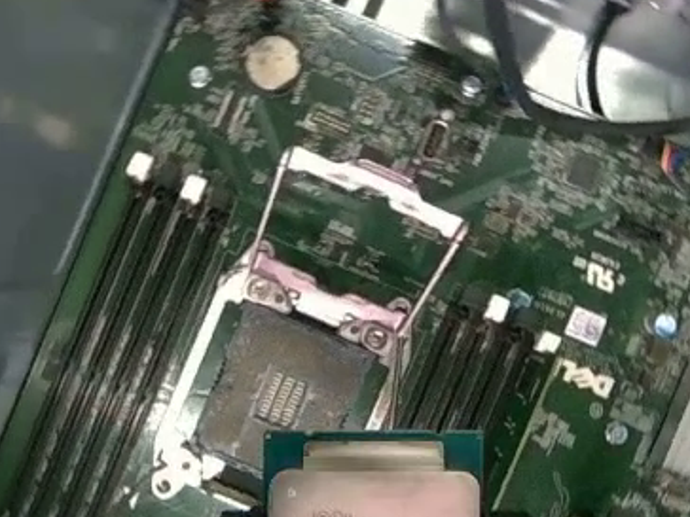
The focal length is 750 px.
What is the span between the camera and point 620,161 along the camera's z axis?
28.4cm

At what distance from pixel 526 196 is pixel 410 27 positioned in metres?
0.081

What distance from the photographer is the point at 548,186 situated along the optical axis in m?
0.284

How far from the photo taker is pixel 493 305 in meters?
0.264

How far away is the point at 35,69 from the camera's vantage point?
19.3cm

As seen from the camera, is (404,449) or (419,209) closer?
(404,449)

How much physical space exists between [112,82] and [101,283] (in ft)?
0.241

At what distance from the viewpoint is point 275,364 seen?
0.277m

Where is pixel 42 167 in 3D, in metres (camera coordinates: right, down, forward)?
(-0.091, -0.027, 0.223)

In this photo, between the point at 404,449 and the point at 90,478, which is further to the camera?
the point at 90,478

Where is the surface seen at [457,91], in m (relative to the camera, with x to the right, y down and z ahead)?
(0.042, -0.063, 0.283)

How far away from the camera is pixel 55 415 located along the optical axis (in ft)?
0.916

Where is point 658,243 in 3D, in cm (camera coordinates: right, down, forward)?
(11.8, -0.6, 28.4)

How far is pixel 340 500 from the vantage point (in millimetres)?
147

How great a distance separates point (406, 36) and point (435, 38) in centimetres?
1.9

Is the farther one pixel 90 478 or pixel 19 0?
pixel 90 478

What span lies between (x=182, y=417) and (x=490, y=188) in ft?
0.471

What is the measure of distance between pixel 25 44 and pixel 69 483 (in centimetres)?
16.9

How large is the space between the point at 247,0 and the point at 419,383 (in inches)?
6.20

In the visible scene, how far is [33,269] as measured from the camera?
0.250 metres

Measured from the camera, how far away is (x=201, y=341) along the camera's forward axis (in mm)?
279
